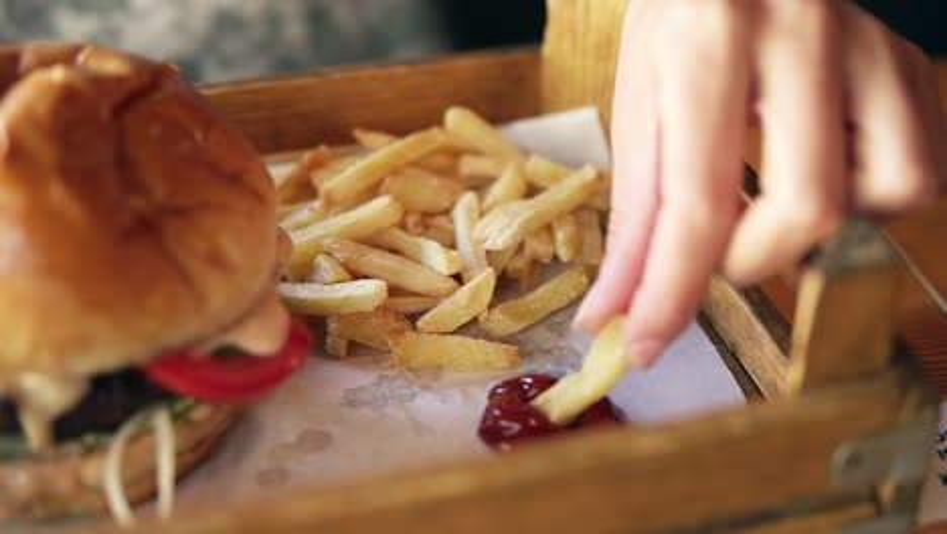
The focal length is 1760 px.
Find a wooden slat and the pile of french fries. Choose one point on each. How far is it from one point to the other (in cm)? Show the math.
Wooden slat: pixel (379, 100), depth ~ 70.3 cm
Pile of french fries: pixel (436, 241), depth ~ 62.8 cm
Offset across the image ~ 6.3 cm
Depth offset = 70.3 - 62.8 = 7.5 cm
Total distance = sqrt(offset across the image**2 + depth offset**2) = sqrt(6.3**2 + 7.5**2) = 9.8 cm
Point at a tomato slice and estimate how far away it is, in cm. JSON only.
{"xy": [231, 371], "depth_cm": 51.6}
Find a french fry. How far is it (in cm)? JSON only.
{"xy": [391, 268], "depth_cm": 60.3}
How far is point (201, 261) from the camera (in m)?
0.506
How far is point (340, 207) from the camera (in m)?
0.632
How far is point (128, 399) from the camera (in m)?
0.506
